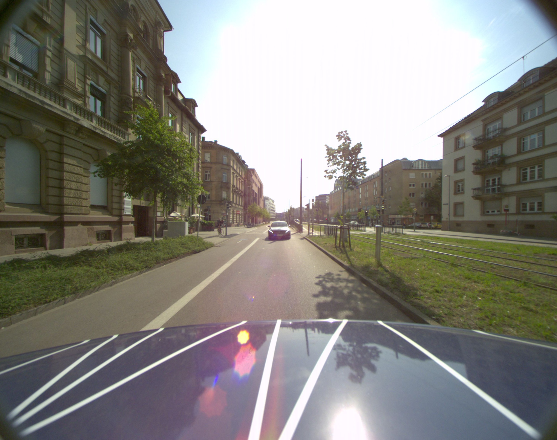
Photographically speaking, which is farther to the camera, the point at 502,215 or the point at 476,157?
the point at 476,157

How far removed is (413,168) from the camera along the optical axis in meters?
53.8

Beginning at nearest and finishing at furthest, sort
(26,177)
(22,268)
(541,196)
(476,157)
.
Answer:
1. (22,268)
2. (26,177)
3. (541,196)
4. (476,157)

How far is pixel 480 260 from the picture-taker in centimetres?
819

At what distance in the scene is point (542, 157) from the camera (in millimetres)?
18777

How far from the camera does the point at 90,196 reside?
11340 millimetres

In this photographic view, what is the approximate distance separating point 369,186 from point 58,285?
83.3m

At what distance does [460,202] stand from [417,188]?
29.6 metres

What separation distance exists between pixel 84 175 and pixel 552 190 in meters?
36.5

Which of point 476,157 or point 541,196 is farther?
point 476,157

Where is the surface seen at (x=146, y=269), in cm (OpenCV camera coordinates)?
(-435, 153, 637)

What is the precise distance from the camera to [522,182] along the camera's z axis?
20560mm

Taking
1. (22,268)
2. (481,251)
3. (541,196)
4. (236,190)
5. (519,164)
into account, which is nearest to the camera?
(22,268)

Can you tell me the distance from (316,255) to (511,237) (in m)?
23.5

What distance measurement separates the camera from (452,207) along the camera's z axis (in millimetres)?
28941

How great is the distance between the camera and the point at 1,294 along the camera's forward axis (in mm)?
3755

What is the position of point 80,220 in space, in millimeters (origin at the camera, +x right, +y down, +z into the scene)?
(-10399, -74, 10213)

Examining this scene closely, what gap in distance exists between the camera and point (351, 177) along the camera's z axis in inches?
368

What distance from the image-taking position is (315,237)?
1672 cm

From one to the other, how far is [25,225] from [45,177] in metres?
2.25

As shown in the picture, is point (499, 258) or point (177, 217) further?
point (177, 217)

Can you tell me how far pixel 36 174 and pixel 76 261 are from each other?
6051 mm

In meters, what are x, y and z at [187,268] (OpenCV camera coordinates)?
(-3.37, 1.69, 7.17)
